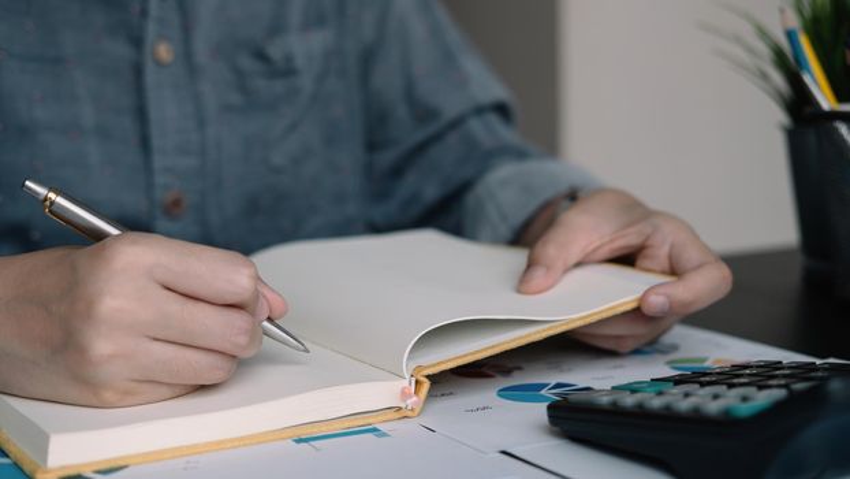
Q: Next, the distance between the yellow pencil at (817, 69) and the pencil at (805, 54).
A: about 0.017 meters
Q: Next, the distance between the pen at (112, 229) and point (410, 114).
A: about 0.451 meters
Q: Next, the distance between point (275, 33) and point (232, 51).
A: about 0.041 meters
